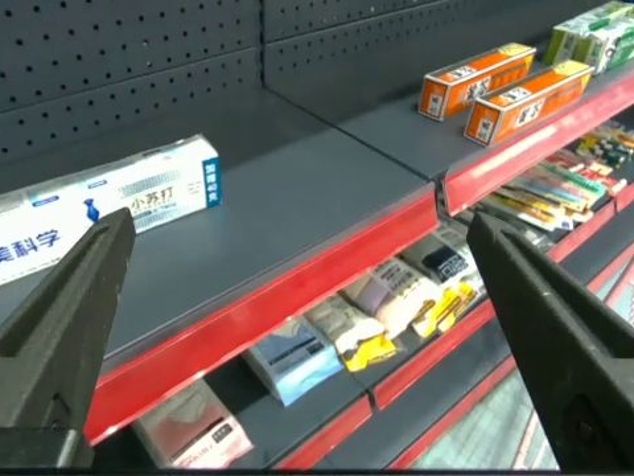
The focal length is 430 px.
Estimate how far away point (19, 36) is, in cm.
43.7
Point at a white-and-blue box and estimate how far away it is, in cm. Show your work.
Location: (291, 358)
Endpoints: (265, 381), (324, 337)
Size in the image = √((324 − 265)² + (381 − 337)²) = 74 px
Real size ≈ 12.7 cm
Depth = focal length × real size / size in the image = 430 × 12.7 / 74 = 73.8 cm
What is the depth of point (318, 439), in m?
0.686
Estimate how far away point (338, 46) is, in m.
0.678
